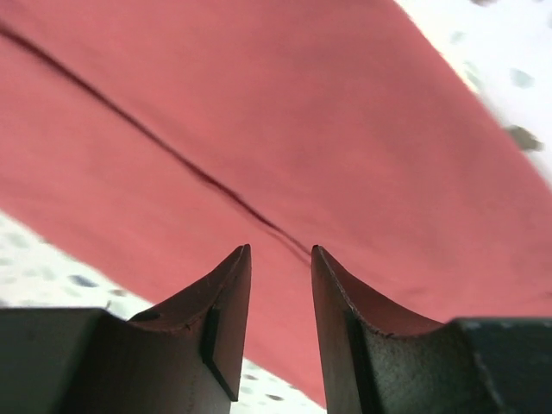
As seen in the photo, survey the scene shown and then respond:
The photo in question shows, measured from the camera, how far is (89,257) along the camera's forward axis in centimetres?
25.6

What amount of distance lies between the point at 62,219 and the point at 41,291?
0.095m

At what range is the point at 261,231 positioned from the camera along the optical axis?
0.220 metres

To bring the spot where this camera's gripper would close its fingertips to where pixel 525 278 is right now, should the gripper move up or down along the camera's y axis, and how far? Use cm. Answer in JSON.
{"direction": "down", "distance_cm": 2.4}

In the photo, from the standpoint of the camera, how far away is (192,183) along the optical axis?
0.676 ft

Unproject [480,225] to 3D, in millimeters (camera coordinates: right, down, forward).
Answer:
(115, 8, 195)

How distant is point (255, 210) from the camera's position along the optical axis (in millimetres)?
211

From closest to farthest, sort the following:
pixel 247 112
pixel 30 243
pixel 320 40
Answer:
pixel 320 40 < pixel 247 112 < pixel 30 243

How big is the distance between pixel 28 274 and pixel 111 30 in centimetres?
22.1

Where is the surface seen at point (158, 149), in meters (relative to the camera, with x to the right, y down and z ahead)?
(-0.072, -0.036, 0.196)

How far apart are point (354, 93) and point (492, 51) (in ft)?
0.199

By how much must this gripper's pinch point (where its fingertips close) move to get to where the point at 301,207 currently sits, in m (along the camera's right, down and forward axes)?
(0.013, -0.021, 0.056)

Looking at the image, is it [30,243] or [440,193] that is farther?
[30,243]

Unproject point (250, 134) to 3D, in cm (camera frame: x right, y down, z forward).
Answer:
(-1.7, -4.2, 18.4)

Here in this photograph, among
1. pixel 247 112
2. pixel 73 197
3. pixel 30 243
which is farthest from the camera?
pixel 30 243

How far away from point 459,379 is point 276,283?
0.709ft

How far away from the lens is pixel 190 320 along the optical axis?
0.068m

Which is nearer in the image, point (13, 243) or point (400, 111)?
point (400, 111)

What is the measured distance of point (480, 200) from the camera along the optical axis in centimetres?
18.7

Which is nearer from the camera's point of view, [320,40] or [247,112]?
[320,40]

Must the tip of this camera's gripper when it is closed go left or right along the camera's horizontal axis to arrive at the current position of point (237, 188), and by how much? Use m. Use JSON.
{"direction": "left", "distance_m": 0.026}

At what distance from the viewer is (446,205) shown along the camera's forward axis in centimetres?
19.1

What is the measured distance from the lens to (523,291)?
21.8 centimetres

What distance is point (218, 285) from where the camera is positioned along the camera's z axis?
9.6 cm

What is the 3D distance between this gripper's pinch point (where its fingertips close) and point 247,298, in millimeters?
26

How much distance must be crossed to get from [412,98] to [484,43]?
0.035 meters

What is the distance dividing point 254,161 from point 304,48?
0.212ft
